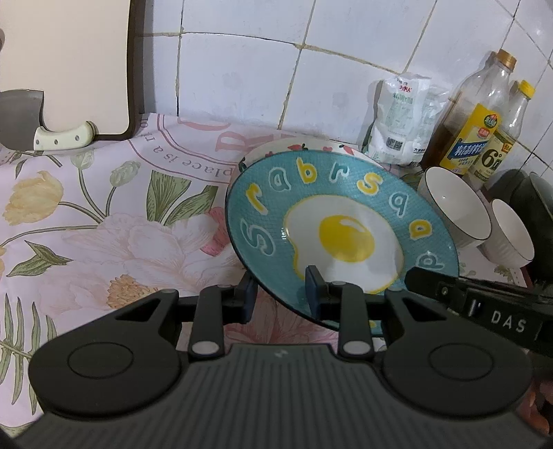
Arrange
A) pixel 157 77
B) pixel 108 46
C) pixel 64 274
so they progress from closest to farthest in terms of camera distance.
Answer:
pixel 64 274 → pixel 108 46 → pixel 157 77

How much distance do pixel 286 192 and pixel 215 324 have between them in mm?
164

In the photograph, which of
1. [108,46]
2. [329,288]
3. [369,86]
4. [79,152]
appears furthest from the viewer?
[369,86]

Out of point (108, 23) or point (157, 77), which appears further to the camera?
point (157, 77)

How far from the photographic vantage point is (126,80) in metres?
0.23

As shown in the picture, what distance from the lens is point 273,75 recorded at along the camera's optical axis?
0.30m

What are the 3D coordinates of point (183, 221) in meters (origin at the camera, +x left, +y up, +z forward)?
(0.090, -0.008, 0.232)

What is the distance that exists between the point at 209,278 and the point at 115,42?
0.898 ft

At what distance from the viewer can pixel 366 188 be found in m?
0.24

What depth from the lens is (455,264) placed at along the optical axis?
168mm

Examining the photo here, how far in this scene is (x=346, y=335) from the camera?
0.07 meters

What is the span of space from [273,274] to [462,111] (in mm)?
375

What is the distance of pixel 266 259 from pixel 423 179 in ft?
0.71

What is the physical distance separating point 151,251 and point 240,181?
0.332ft

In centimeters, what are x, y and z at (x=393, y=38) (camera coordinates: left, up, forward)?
(-14.8, 22.5, 25.3)

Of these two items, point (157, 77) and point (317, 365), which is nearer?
point (317, 365)

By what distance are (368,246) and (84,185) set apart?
0.976 feet

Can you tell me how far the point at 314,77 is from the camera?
0.999ft

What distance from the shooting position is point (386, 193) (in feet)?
0.79

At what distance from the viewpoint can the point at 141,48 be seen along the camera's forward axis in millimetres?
246

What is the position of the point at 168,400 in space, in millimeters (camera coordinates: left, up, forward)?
(24, -40, 41)

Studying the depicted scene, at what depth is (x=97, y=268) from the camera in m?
0.18
